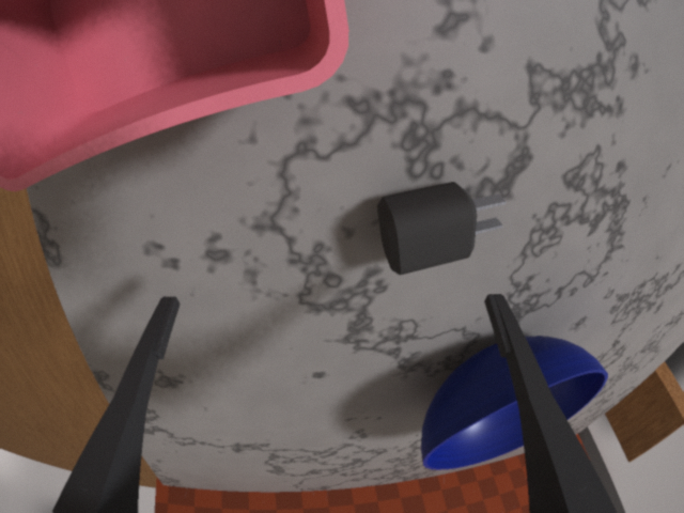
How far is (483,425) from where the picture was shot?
0.923 feet

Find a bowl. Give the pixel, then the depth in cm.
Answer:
[495, 392], 17.8 cm

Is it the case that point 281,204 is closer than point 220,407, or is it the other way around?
point 281,204

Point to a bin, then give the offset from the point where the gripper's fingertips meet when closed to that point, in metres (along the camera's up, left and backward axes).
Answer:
[142,56], offset (0.081, 0.062, 0.022)

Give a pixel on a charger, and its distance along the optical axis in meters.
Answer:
(432, 226), 0.127 meters

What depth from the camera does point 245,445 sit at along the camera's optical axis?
299 mm

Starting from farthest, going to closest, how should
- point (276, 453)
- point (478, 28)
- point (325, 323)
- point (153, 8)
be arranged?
point (276, 453) > point (325, 323) > point (478, 28) > point (153, 8)

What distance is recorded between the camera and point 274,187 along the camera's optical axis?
0.13m

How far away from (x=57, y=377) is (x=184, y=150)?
226.0 cm

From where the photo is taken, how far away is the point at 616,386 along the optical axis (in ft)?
1.47

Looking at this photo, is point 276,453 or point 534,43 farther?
point 276,453

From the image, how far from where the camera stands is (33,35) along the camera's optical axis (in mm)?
62

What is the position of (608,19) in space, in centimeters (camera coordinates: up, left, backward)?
(10.6, -11.9, -9.6)

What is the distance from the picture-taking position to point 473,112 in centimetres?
12.4

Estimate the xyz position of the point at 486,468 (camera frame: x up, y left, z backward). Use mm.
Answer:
(-418, -285, -556)

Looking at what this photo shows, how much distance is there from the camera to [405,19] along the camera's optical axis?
0.10m

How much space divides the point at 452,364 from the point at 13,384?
2.77m

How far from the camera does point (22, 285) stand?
105.0 cm

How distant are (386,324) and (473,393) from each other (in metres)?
0.07

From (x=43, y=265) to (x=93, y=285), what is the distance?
1.36m
